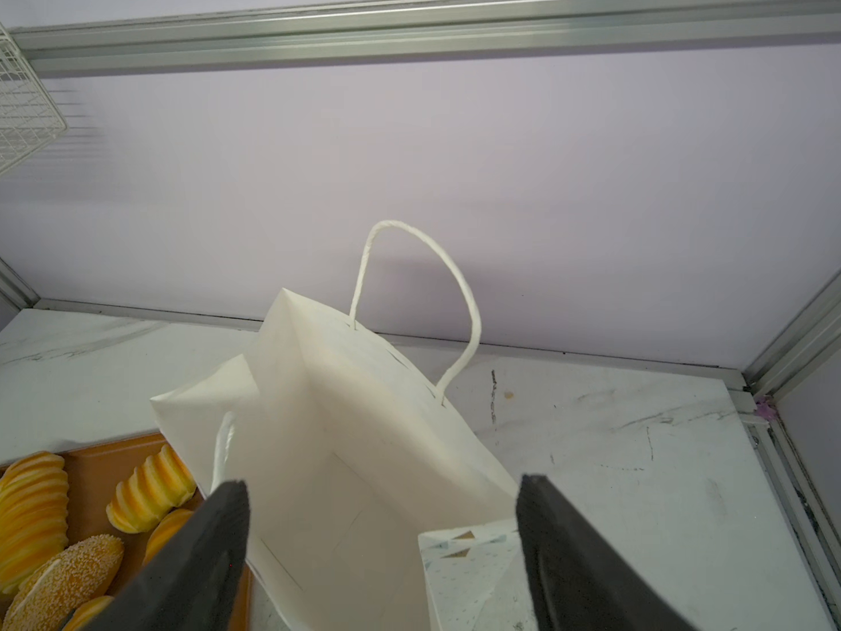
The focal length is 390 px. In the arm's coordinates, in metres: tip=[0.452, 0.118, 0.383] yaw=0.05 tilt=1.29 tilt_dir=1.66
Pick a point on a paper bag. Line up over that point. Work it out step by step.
Paper bag: pixel (482, 560)
Spot straight below the gripper: below the image
Error right in the image ~ 0.038 m
Error up in the image ~ 0.017 m
Image right, in the arm's axes = (cos(yaw), sin(yaw)) = (cos(0.05), sin(0.05)) = (0.999, 0.050)
Image up, in the arm's axes = (-sin(yaw), cos(yaw)) = (-0.050, 0.999)
Move = error right * image right + error up * image up = 0.038 * (0.999, 0.050) + 0.017 * (-0.050, 0.999) = (0.037, 0.019) m
Target = tip + move = (0.452, 0.118) + (0.037, 0.019) = (0.489, 0.137) m
Length of the move = sqrt(0.037**2 + 0.019**2) = 0.042 m
Lined up before the move (within 0.02 m)? 0.042 >= 0.02, so no
